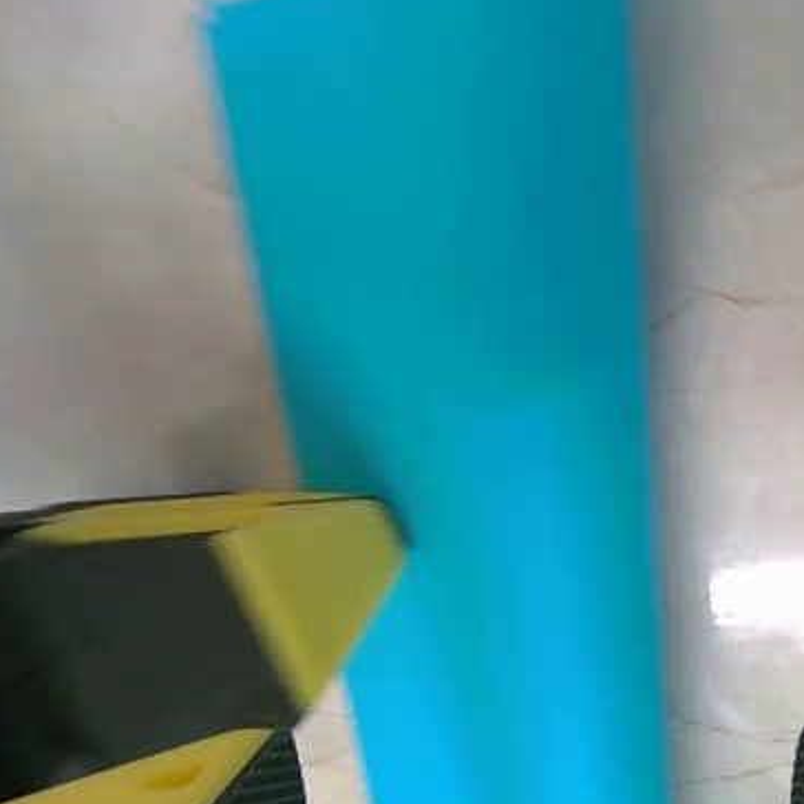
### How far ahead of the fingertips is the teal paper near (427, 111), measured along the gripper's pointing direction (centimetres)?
8.6 cm

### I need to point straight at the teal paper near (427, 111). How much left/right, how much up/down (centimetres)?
Left 1.9 cm / up 5.9 cm

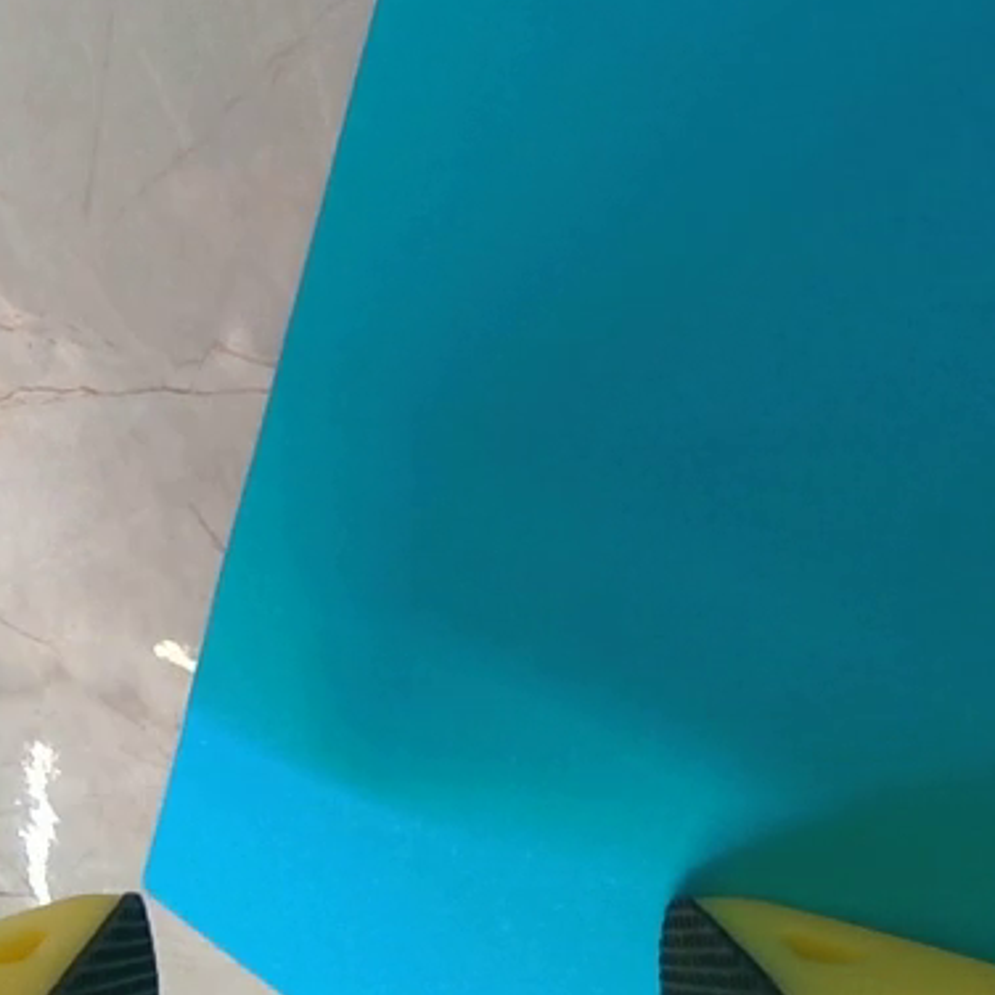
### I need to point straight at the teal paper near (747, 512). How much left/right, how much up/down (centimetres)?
Right 2.2 cm / up 4.4 cm

